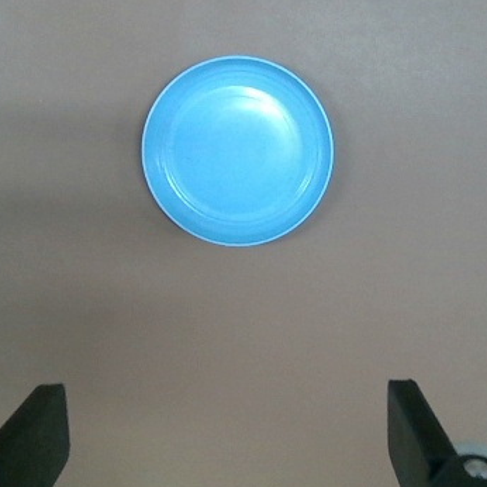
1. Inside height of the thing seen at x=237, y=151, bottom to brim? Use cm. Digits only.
1.3
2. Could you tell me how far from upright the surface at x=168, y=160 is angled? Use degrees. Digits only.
69
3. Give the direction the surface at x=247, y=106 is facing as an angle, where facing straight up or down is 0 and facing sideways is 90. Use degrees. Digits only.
1
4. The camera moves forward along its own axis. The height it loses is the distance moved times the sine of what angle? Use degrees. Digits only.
72
